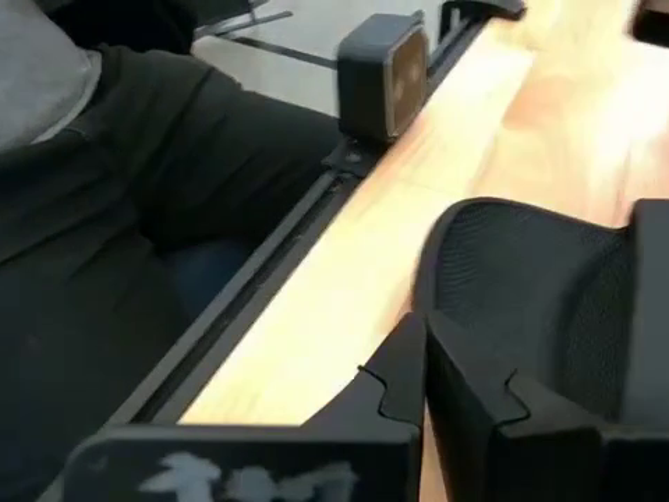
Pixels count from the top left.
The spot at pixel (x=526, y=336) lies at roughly 14.7 centimetres from the camera.
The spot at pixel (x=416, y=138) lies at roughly 22.6 centimetres from the camera.
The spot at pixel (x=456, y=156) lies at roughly 21.6 centimetres from the camera.
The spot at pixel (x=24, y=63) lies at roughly 41.2 centimetres from the camera.
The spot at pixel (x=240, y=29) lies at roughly 205.4 centimetres from the camera.
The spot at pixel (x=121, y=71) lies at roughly 54.2 centimetres from the camera.
